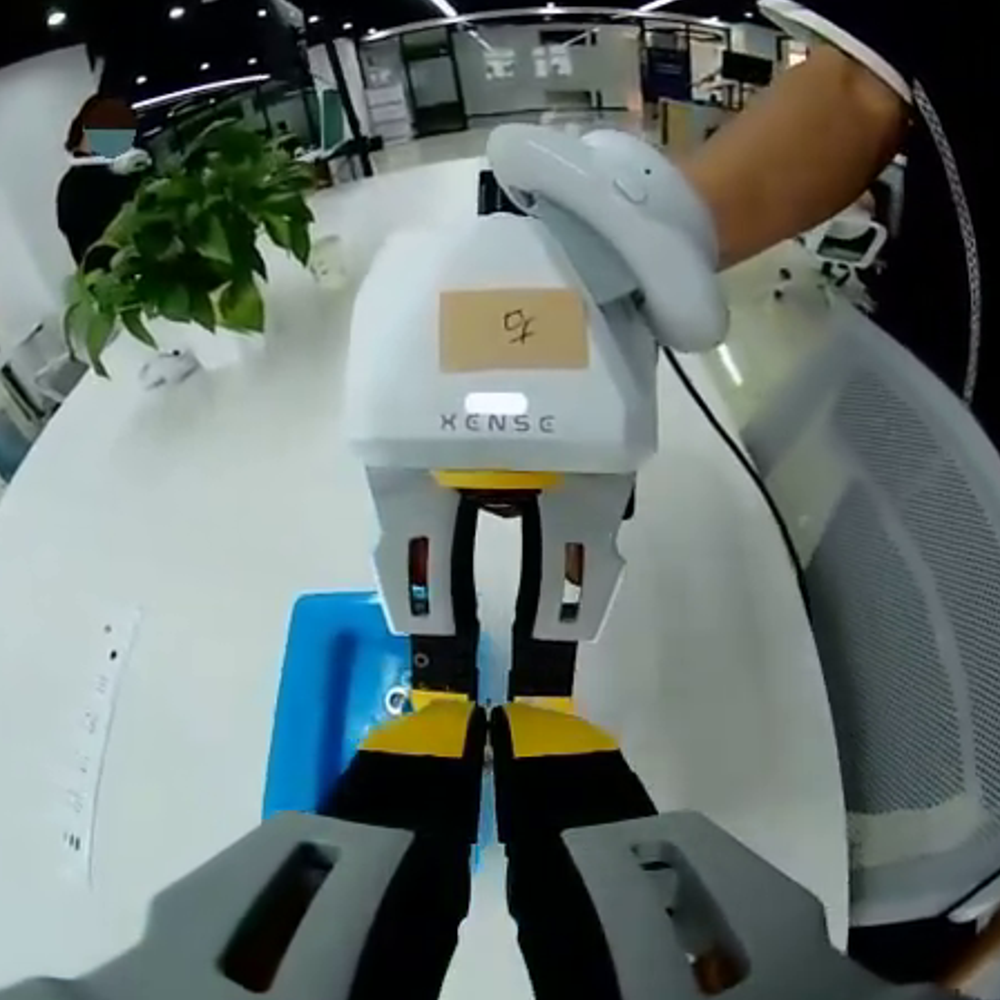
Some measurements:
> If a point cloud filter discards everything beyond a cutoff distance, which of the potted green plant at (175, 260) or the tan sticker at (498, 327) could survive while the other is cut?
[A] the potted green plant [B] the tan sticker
B
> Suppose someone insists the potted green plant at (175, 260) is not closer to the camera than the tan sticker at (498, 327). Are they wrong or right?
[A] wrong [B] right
B
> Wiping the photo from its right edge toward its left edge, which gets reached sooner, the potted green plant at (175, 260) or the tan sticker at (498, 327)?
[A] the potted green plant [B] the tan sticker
B
